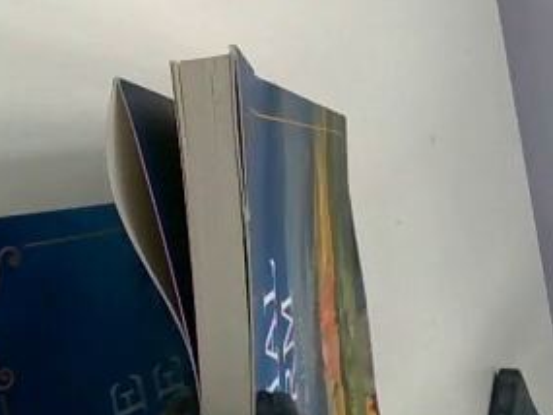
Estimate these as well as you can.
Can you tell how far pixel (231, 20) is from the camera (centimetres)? 33.1 centimetres
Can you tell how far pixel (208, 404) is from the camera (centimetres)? 11.0 centimetres
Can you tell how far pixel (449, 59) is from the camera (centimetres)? 56.7 centimetres
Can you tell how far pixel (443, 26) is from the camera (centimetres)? 56.3 centimetres
